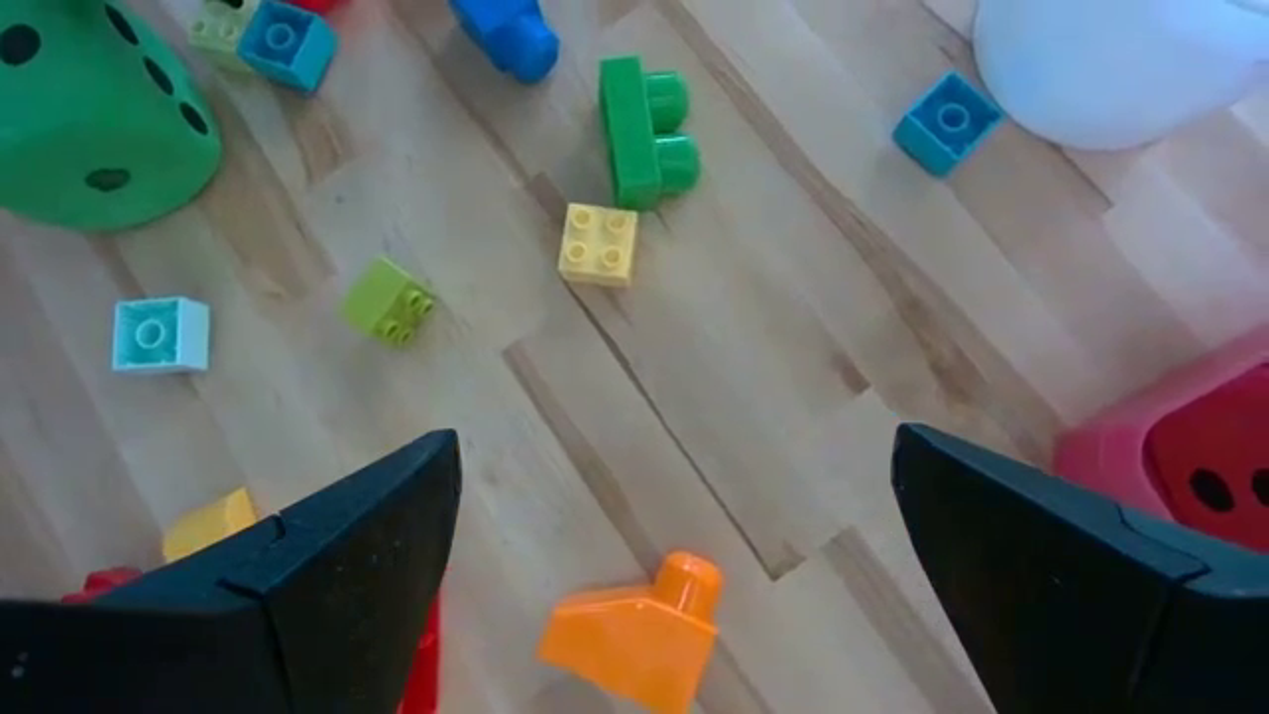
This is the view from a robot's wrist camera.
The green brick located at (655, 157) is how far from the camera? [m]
Approximately 0.285m.
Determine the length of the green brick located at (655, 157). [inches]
Approximately 2.6in.
